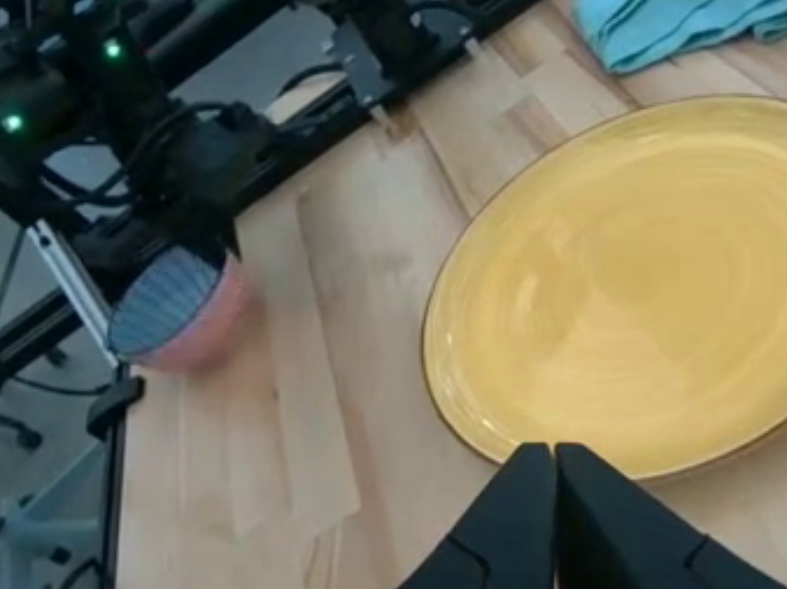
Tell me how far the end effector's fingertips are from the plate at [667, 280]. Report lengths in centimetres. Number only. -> 32.8
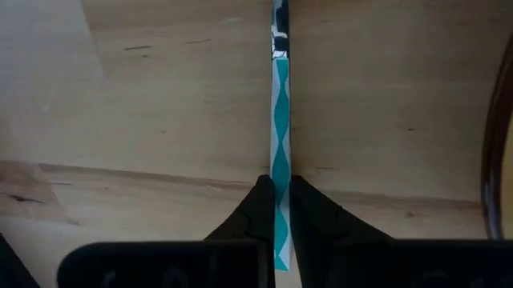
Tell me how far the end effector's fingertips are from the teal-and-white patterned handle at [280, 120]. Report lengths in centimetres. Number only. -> 3.1
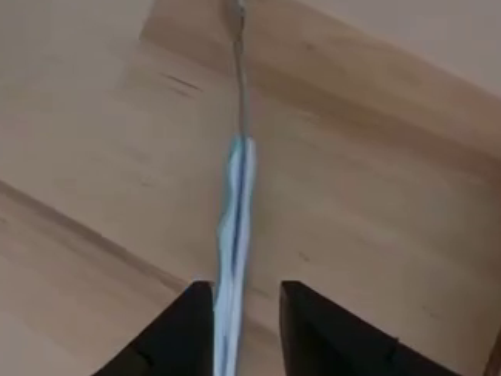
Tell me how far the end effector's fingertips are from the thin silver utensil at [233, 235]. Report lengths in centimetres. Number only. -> 5.5
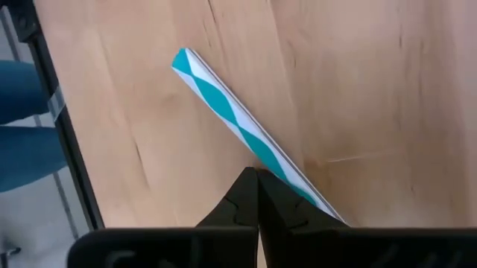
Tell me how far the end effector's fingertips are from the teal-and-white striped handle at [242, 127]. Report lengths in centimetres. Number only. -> 2.7
